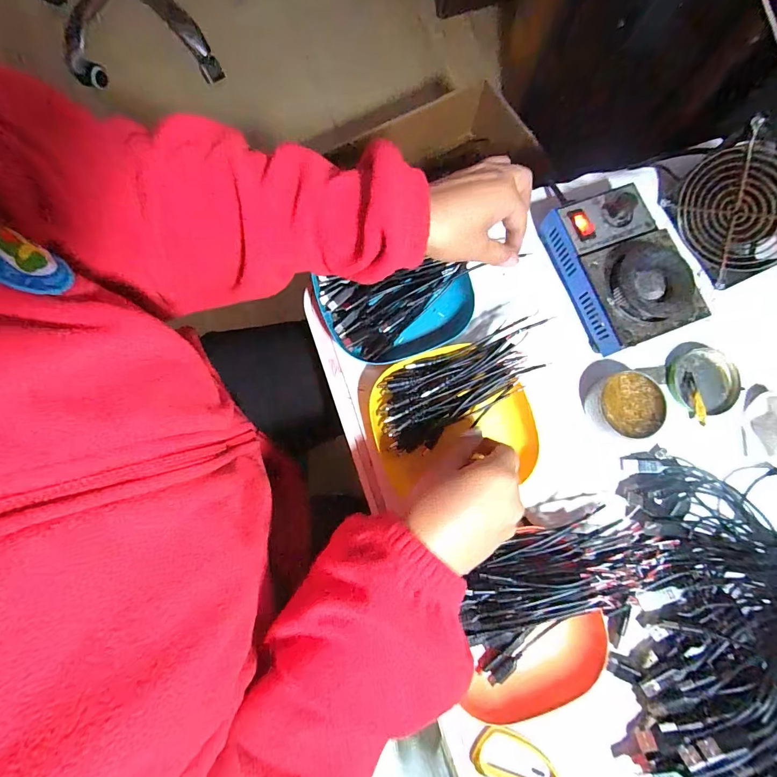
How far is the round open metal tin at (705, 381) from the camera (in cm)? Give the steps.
Edge pixels: (665, 379), (740, 379)
True size ≈ 7.4 cm
Size in the image = 740 - 665 = 75 px
Focal length ≈ 400 px
Depth = focal length × true size / size in the image = 400 × 7.4 / 75 = 39.5 cm
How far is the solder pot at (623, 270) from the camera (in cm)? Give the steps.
Edge pixels: (590, 195), (656, 337)
True size ≈ 14.8 cm
Size in the image = √((656 - 590)² + (337 - 195)²) = 157 px
Depth = focal length × true size / size in the image = 400 × 14.8 / 157 = 37.7 cm
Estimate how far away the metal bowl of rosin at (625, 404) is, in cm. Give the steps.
Edge pixels: (583, 404), (666, 404)
True size ≈ 7.9 cm
Size in the image = 666 - 583 = 83 px
Depth = focal length × true size / size in the image = 400 × 7.9 / 83 = 38.1 cm
